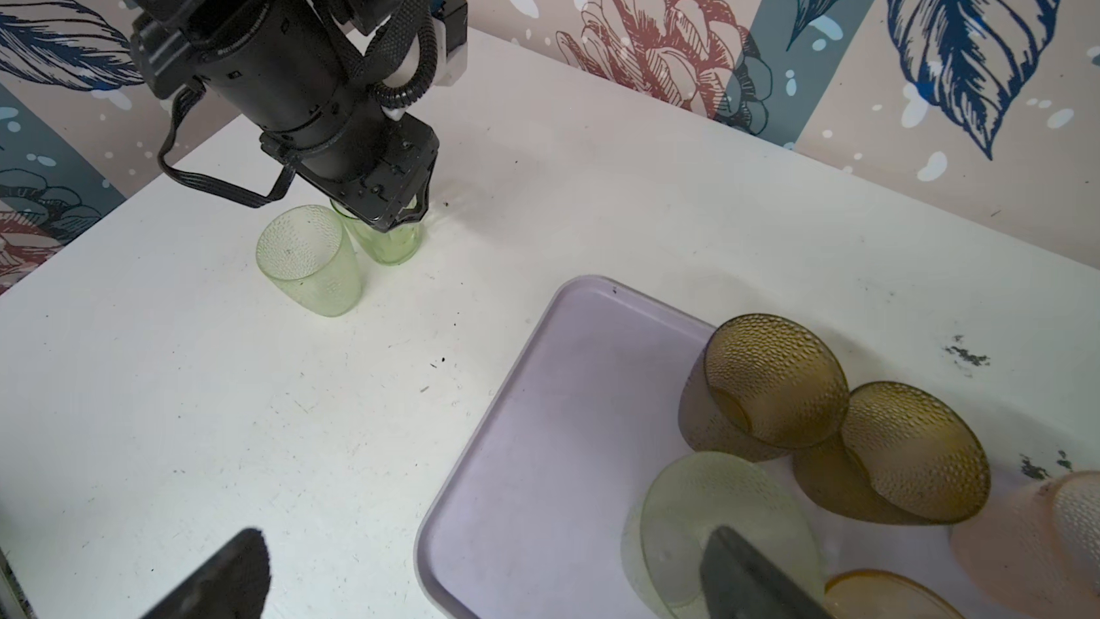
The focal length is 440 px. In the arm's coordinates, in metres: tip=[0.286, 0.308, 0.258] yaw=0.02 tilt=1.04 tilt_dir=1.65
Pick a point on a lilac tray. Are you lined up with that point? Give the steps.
Lilac tray: pixel (573, 443)
Spot straight below the gripper: (518, 581)
Offset right in the picture ≈ 0.047 m
Offset up in the picture ≈ 0.084 m
Picture right, in the arm's axes = (cos(yaw), sin(yaw)) = (cos(0.02), sin(0.02)) = (1.000, 0.020)
Picture up, in the arm's axes = (-sin(yaw), cos(yaw)) = (-0.020, 1.000)
Move = offset right × picture right + offset up × picture up = 0.047 × (1.000, 0.020) + 0.084 × (-0.020, 1.000) = (0.045, 0.085) m
Target = tip + move = (0.286, 0.308) + (0.045, 0.085) = (0.331, 0.393) m
Distance to move = √(0.045² + 0.085²) = 0.096 m
Lined up (within 0.02 m)? 0.096 ≥ 0.02, so no
